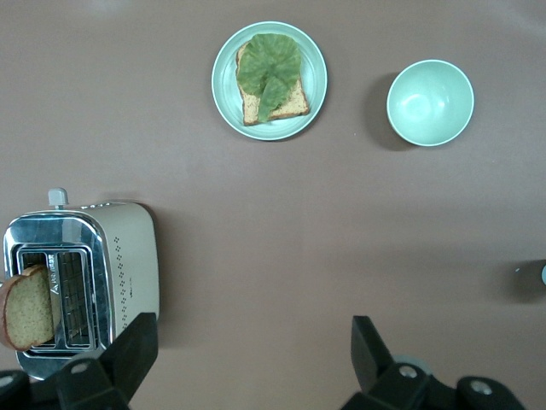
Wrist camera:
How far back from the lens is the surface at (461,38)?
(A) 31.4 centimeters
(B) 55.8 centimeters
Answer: B
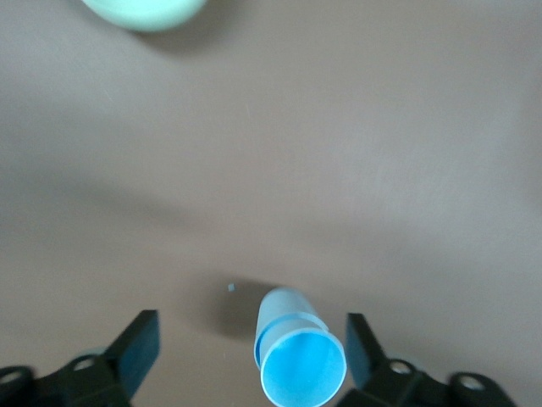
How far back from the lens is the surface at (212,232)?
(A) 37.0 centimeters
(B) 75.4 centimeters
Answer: A
